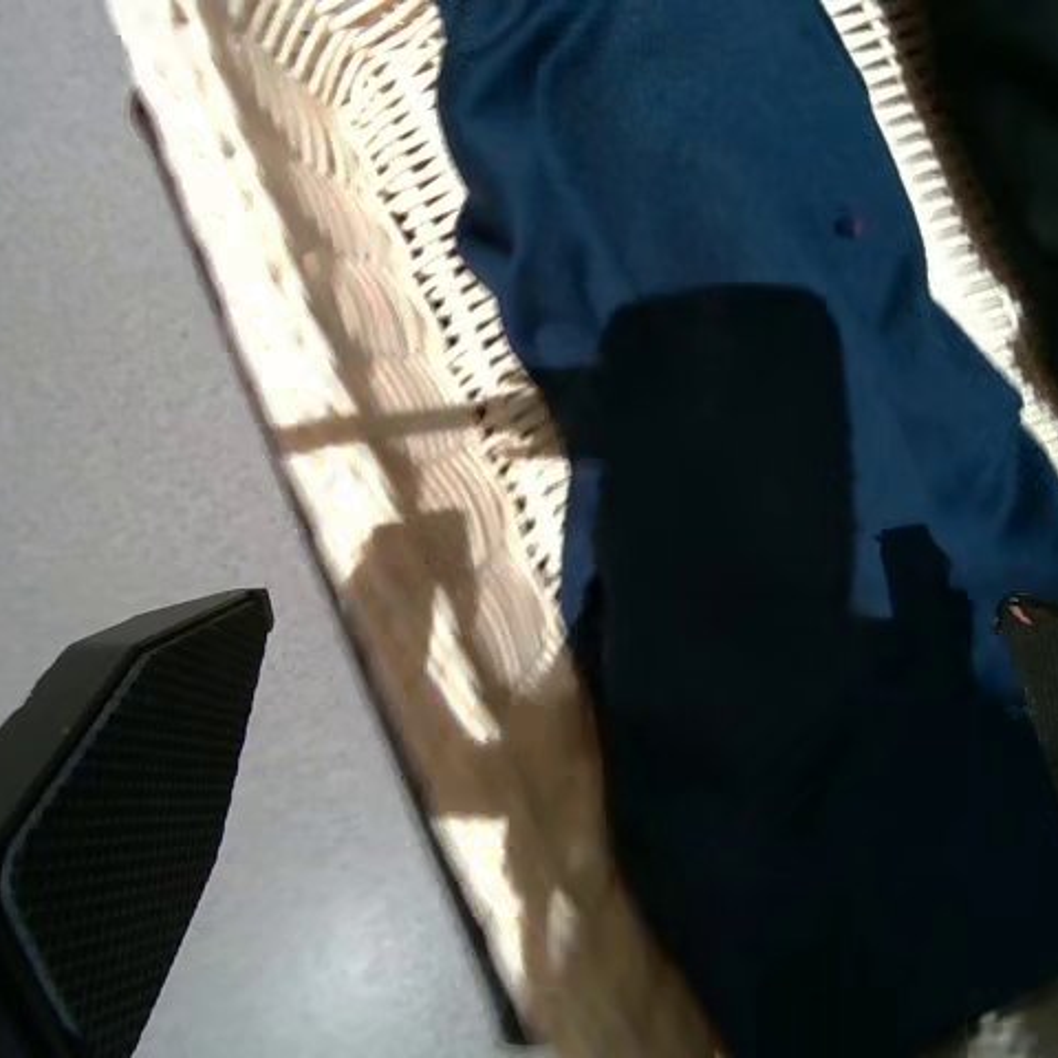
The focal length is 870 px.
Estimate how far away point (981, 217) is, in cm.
20.8
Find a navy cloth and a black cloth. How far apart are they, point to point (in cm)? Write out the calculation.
Navy cloth: at (655, 148), depth ≈ 17.9 cm
Black cloth: at (849, 860), depth ≈ 18.4 cm
Gap across the image ≈ 15.6 cm
Depth gap = 18.4 - 17.9 = 0.5 cm
Straight-line distance = √(gap across the image² + depth gap²) = √(15.6² + 0.5²) = 15.6 cm
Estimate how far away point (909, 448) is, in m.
0.19
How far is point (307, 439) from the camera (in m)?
0.16
